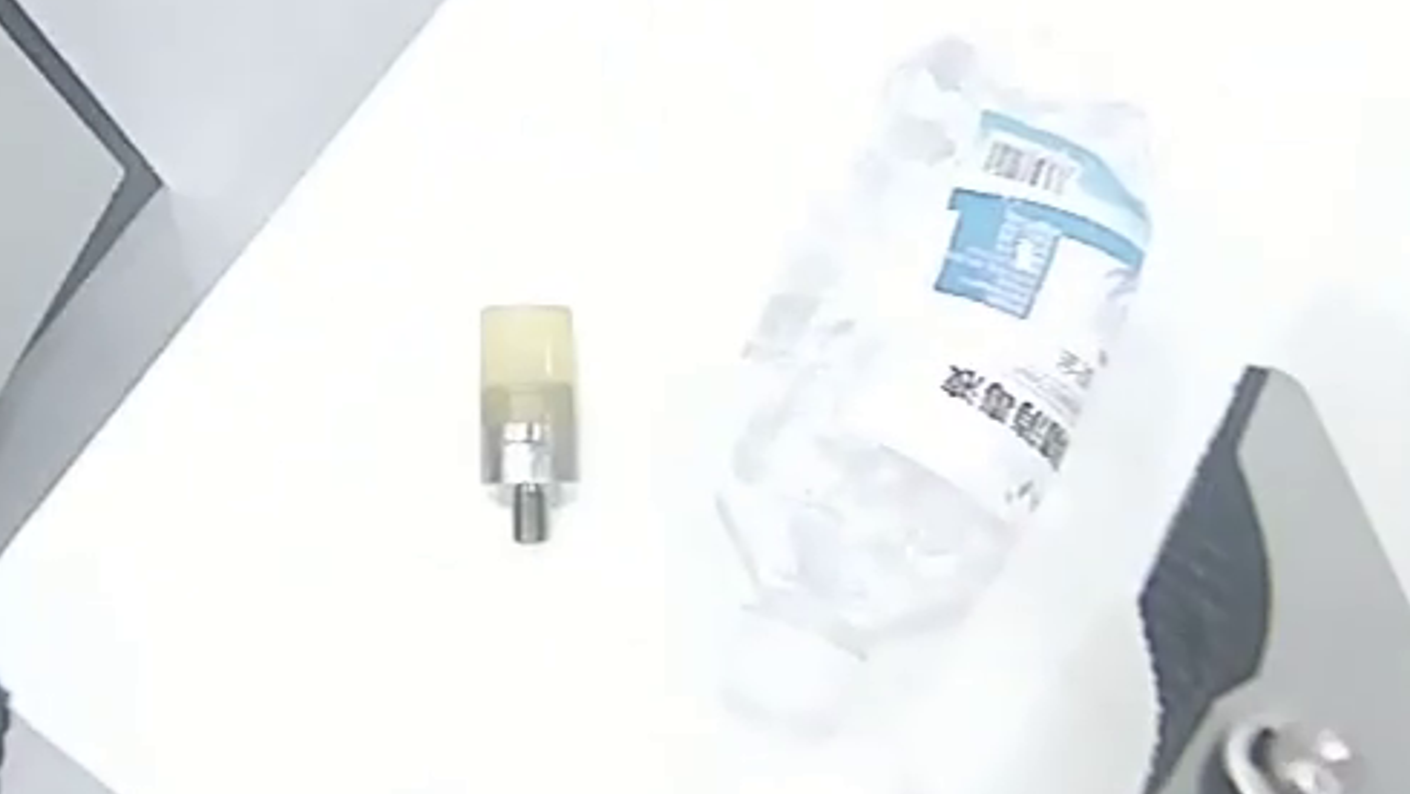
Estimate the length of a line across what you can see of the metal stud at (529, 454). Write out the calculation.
True size ≈ 6.1 cm
Endpoints: (529, 306), (529, 545)
Size in pixels = 545 − 306 = 239 px
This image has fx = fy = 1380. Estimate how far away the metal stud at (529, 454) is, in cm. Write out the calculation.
Distance = focal length × true size / size in pixels = 1380 × 6.1 / 239 = 35.2 cm
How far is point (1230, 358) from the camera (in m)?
0.37
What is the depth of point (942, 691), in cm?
34.8
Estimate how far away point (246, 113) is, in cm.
106.4
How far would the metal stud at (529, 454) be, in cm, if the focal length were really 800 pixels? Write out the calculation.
Distance = focal length × true size / size in pixels = 800 × 6.1 / 239 = 20.4 cm
